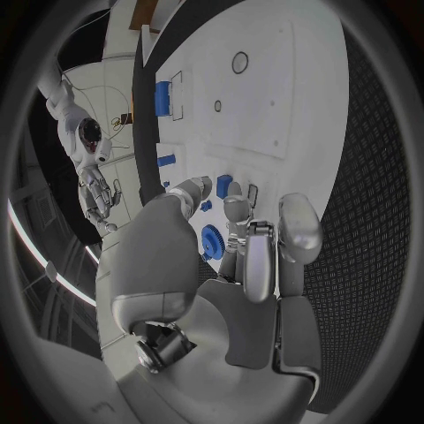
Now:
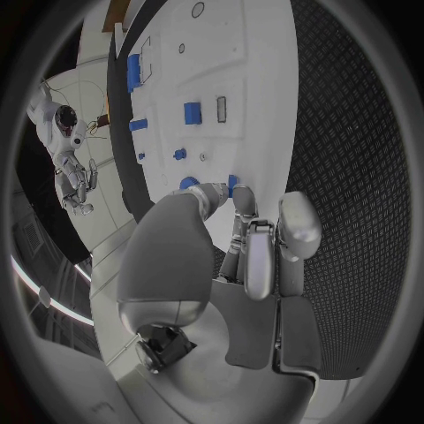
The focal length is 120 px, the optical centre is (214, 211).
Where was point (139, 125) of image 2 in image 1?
[166, 162]
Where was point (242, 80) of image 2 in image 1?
[275, 181]
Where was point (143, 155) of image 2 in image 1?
[168, 183]
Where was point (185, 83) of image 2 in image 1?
[218, 147]
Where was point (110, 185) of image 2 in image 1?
[129, 179]
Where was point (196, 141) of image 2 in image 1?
[223, 205]
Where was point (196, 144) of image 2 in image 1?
[222, 207]
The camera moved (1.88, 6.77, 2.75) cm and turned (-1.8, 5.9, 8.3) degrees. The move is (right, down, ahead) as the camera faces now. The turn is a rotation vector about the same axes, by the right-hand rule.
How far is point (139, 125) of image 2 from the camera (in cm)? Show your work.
Match in image 1: (166, 162)
Lens distortion: too large to triangulate
Depth by eye ≈ 18.6 cm
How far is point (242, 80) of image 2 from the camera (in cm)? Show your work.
Match in image 1: (275, 181)
Lens distortion: too large to triangulate
Depth by eye ≈ 9.0 cm
